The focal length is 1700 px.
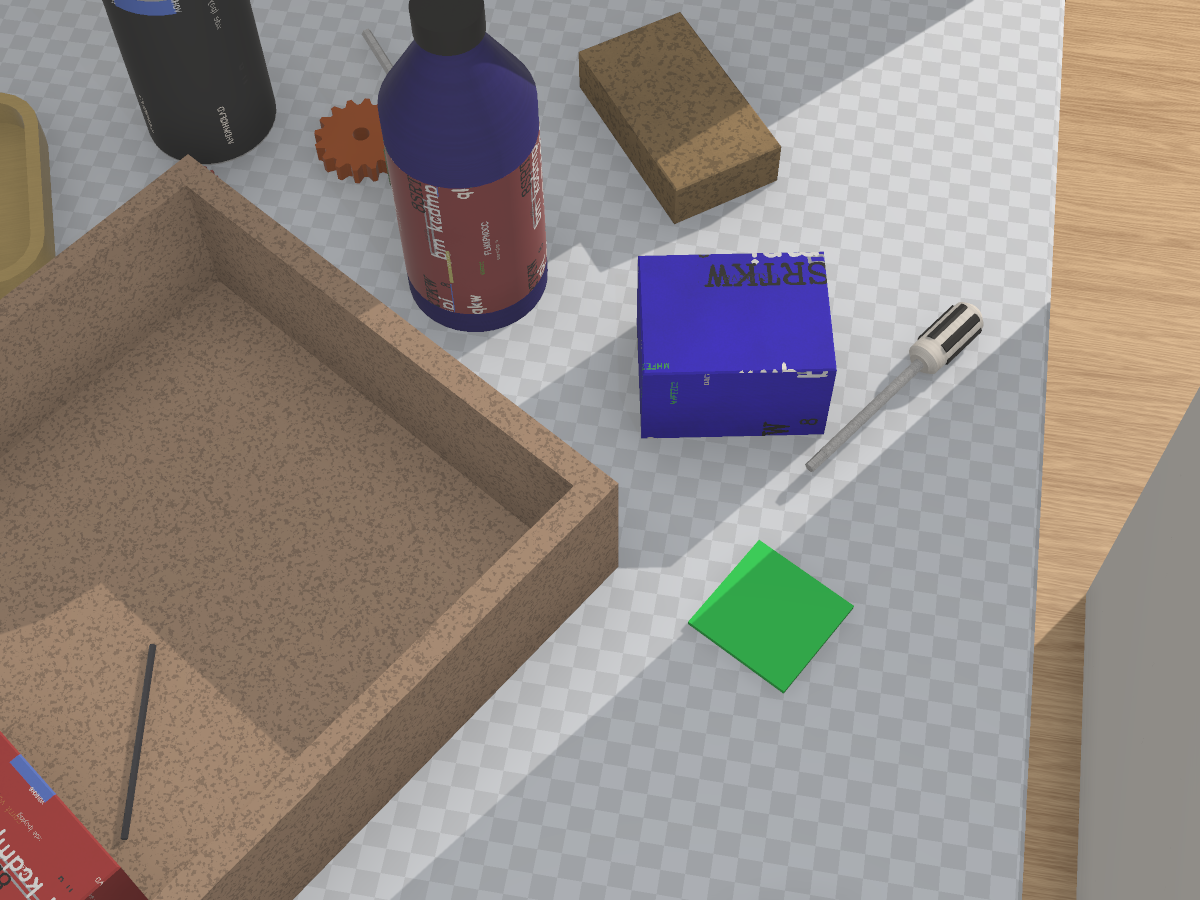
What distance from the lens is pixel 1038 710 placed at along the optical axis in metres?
1.59

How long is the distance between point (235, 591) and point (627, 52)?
33.9 cm

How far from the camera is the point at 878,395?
781 millimetres

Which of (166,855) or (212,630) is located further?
(212,630)

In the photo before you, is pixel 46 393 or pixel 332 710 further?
pixel 46 393

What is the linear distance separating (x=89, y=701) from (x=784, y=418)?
1.068ft

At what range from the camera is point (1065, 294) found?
1.83 metres

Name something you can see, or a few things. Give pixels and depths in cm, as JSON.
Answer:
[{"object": "gear", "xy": [352, 142], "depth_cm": 86.1}]

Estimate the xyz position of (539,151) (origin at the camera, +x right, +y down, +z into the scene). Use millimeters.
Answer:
(-26, -131, 745)

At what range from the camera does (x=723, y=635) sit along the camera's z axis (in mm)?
730

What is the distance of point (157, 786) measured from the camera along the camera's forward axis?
2.288 ft

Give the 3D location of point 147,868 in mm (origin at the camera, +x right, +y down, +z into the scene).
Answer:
(-181, 167, 680)

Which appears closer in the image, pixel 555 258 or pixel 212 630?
pixel 212 630

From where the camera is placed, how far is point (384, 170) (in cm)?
86.2

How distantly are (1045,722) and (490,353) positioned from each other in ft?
3.13

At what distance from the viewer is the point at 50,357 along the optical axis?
0.76m

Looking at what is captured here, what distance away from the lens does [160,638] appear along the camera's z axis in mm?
731

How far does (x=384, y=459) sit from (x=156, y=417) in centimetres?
10.9
